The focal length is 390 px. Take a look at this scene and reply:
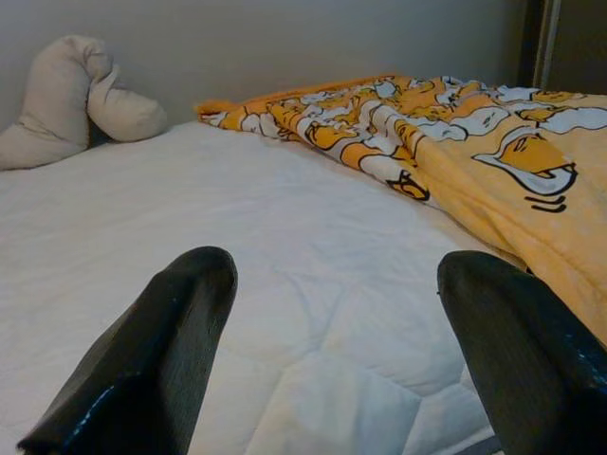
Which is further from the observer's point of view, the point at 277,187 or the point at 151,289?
the point at 277,187

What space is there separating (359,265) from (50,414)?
39.4cm

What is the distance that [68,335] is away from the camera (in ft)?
1.296

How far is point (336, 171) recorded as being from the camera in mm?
694

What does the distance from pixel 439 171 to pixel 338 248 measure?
0.176 m

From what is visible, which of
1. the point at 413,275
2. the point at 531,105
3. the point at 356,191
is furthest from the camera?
the point at 531,105

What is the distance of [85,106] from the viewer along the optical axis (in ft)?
3.632

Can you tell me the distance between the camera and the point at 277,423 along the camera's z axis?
0.297m

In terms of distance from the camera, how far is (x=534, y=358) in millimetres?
65

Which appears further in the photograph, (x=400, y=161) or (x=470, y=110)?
(x=470, y=110)

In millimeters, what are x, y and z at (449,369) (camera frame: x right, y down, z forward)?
(120, 119, 331)

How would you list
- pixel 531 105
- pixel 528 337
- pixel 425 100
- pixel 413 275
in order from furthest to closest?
pixel 425 100 > pixel 531 105 > pixel 413 275 > pixel 528 337

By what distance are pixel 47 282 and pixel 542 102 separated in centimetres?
96.8

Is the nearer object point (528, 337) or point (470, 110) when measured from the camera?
point (528, 337)

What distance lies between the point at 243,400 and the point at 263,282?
0.478ft

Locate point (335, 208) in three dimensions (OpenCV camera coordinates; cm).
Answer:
(3.9, -3.3, 57.0)

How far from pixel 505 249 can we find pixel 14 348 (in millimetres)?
509

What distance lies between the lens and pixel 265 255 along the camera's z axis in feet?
1.582

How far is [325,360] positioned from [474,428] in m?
0.133

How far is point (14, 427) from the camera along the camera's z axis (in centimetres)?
30.6

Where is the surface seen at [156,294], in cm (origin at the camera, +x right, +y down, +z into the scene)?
(-2.9, 1.2, 7.4)

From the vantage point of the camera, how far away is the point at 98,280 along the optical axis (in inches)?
18.98

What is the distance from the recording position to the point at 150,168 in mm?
878
